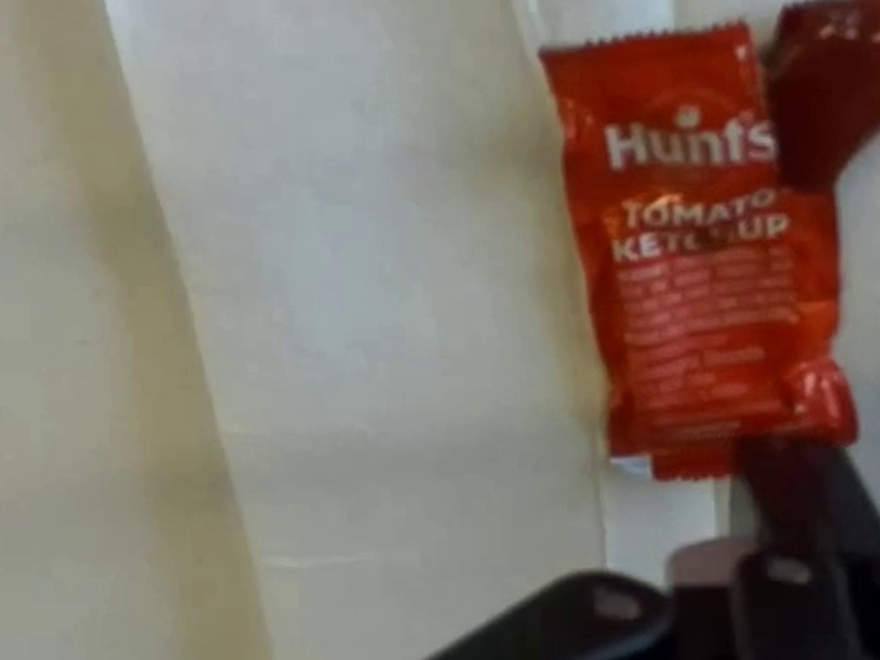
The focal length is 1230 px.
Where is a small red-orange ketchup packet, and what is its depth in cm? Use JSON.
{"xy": [711, 247], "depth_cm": 17.5}
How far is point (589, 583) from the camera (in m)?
0.121
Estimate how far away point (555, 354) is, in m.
0.186
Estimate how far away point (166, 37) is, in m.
0.165
